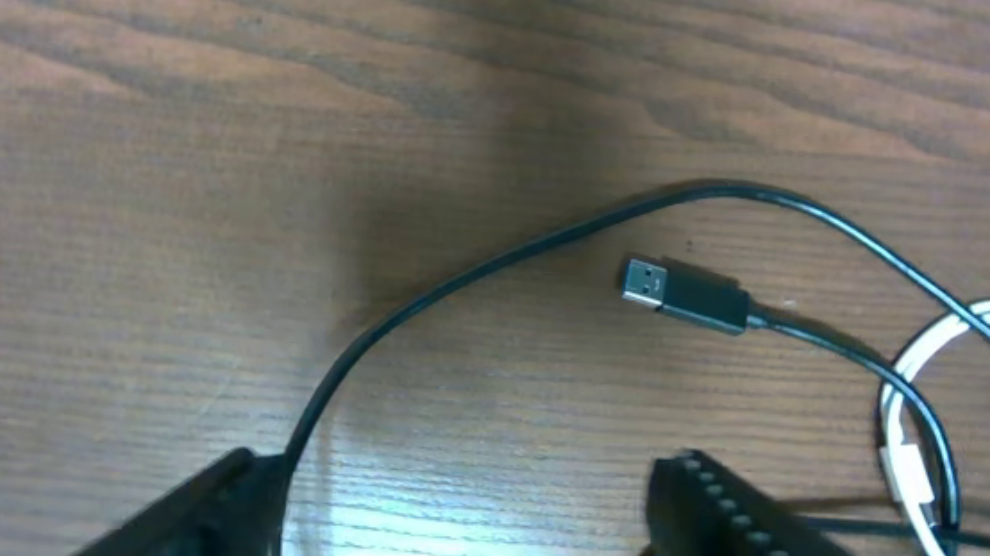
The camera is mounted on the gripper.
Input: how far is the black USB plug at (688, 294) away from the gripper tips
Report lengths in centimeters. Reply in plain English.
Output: Estimated at 11.6 cm.
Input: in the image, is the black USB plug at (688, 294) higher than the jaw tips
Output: Yes.
